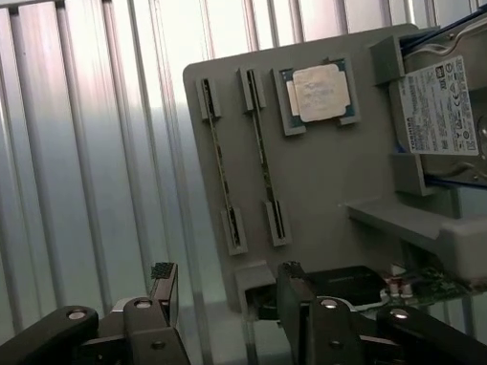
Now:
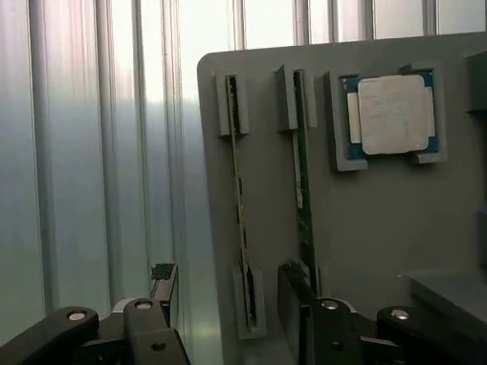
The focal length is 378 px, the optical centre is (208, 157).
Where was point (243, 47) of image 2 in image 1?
[213, 57]
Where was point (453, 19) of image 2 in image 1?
[359, 22]
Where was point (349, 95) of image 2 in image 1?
[288, 82]
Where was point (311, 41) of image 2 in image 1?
[260, 47]
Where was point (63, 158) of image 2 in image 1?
[96, 148]
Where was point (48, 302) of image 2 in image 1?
[96, 250]
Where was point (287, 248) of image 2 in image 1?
[257, 192]
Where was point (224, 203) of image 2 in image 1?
[211, 166]
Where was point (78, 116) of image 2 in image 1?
[104, 118]
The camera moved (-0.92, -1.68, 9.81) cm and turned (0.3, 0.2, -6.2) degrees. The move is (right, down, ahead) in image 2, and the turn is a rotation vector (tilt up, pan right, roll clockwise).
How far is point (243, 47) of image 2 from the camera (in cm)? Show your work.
In image 1: (213, 57)
Lens distortion: small
Corrected for the turn = (213, 57) rotated by (-0.3, -0.2, 6.2) degrees = (222, 60)
Disparity in x = 222 - 243 = -21 px
Pixels from centre = 222 - 208 = 14 px
Depth = (focal length × move right - pixels from centre × move ahead) / disparity = (378 × (-0.92) - 14 × 9.81) / (-21) = (-347.76 - 137.34) / (-21) = -485.1 / (-21) = 23.1 cm
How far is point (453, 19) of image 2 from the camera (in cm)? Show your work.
In image 1: (359, 22)
Lens distortion: small
Corrected for the turn = (359, 22) rotated by (-0.3, -0.2, 6.2) degrees = (371, 41)
Disparity in x = 371 - 453 = -82 px
Pixels from centre = 371 - 208 = 163 px
Depth = (focal length × move right - pixels from centre × move ahead) / disparity = (378 × (-0.92) - 163 × 9.81) / (-82) = (-347.76 - 1599.03) / (-82) = -1946.79 / (-82) = 23.7 cm
